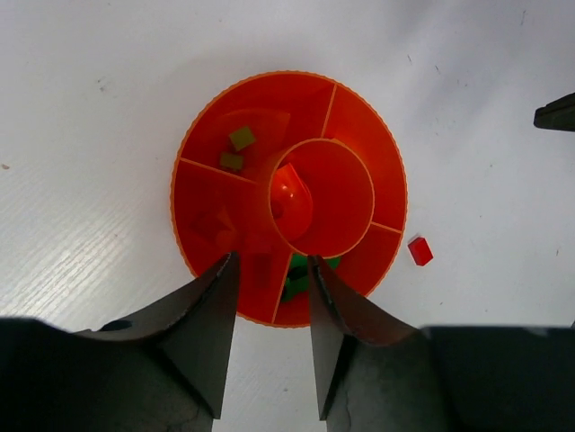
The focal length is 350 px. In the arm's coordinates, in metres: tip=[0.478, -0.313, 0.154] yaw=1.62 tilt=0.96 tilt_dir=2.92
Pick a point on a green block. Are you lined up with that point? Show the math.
Green block: pixel (243, 139)
Going straight down, the gripper lands at: (229, 247)
Error right in the picture ≈ 0.009 m
Error up in the picture ≈ 0.074 m
Picture right, in the arm's axes = (cos(yaw), sin(yaw)) = (cos(1.62), sin(1.62)) = (-0.049, 0.999)
Picture up, in the arm's axes = (-sin(yaw), cos(yaw)) = (-0.999, -0.049)
Move = error right · picture right + error up · picture up = 0.009 · (-0.049, 0.999) + 0.074 · (-0.999, -0.049) = (-0.074, 0.005) m
Target = tip + move = (0.478, -0.313) + (-0.074, 0.005) = (0.404, -0.308) m
Distance to move = √((-0.074)² + 0.005²) = 0.074 m
Lined up (within 0.02 m)? 0.074 ≥ 0.02, so no
